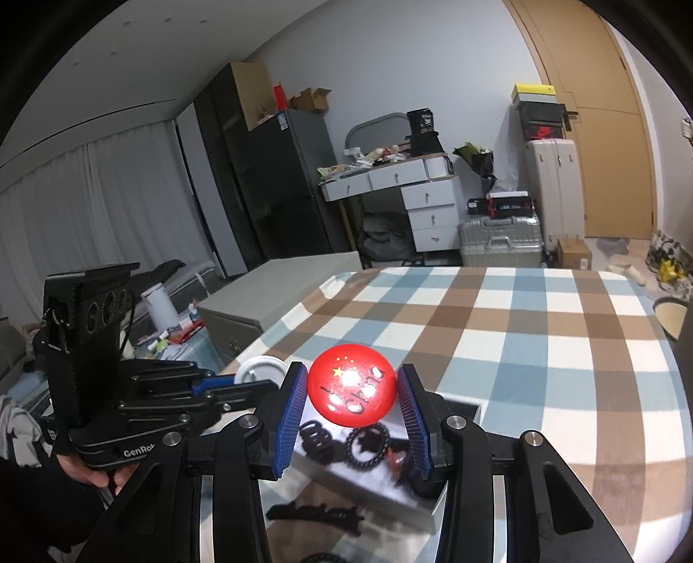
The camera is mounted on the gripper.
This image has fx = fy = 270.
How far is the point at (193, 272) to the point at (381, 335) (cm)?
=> roughly 173.0 centimeters
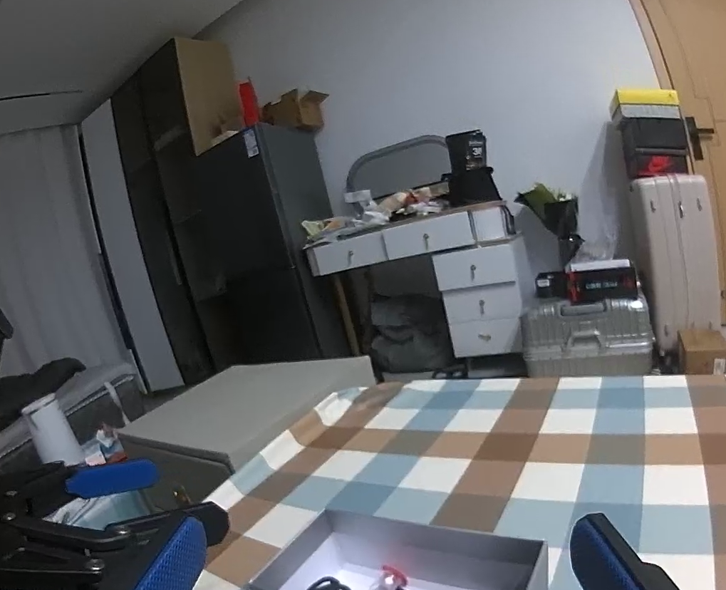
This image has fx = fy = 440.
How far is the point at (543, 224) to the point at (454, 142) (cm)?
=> roughly 57.8 centimeters
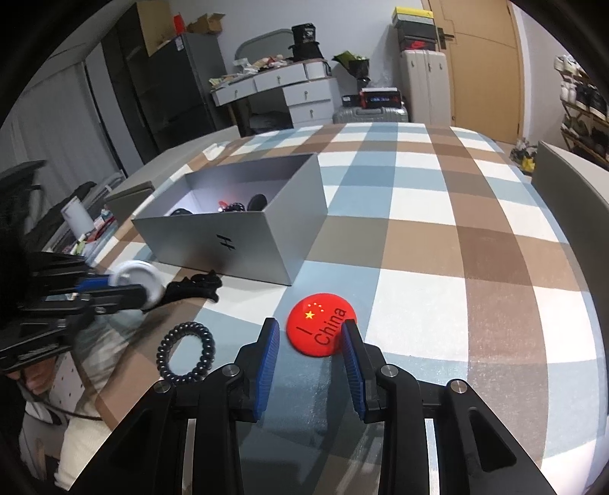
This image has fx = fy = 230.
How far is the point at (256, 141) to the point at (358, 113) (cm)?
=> roughly 95.2 centimeters
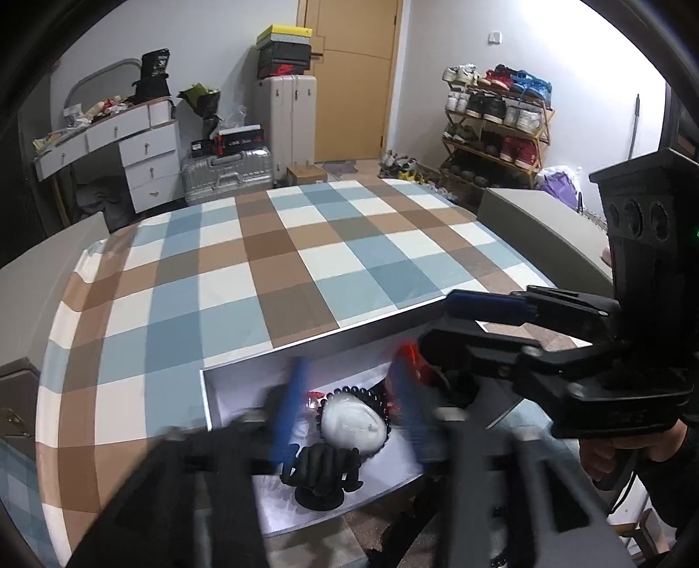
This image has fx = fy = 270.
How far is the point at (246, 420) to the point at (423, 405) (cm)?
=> roughly 5.8 centimeters
